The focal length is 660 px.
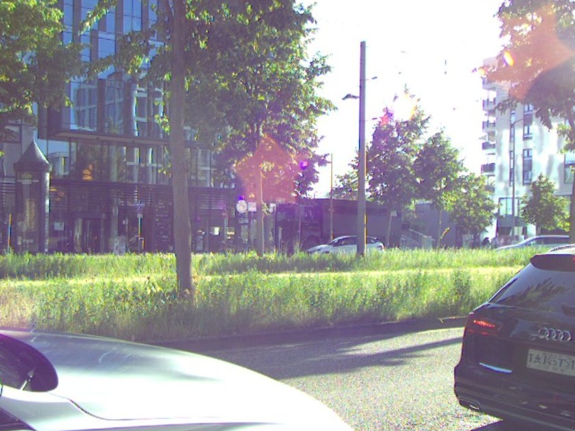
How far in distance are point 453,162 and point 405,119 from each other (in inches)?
612

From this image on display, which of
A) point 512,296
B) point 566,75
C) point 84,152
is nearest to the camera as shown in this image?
point 512,296

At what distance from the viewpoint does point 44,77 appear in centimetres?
1831

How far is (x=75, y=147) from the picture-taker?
180 ft

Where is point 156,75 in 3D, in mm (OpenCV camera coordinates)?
(-1761, -1797, 8736)

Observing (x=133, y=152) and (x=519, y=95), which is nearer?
(x=519, y=95)

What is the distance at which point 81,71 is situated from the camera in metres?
8.69

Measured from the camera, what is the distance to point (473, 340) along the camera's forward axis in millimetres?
5027

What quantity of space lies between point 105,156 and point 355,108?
2507cm

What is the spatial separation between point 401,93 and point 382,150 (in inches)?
160

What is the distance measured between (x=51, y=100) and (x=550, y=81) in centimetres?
1351

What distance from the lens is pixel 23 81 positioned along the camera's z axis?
17853mm

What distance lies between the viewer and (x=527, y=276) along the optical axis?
5.04 metres

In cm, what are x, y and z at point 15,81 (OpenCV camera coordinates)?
(-772, -369, 1793)

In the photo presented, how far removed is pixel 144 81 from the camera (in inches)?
338

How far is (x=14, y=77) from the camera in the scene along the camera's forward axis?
18019 millimetres

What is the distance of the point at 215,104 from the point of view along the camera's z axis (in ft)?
70.0

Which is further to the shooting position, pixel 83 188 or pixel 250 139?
pixel 83 188

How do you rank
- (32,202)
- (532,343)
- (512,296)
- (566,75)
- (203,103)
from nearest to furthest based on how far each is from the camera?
1. (532,343)
2. (512,296)
3. (566,75)
4. (203,103)
5. (32,202)

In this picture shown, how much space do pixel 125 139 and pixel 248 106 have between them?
29557 millimetres

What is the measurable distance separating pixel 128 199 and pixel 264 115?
2734 centimetres

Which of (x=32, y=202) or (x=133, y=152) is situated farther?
(x=133, y=152)

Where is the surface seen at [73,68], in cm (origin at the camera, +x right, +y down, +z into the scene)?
(-286, -189, 854)
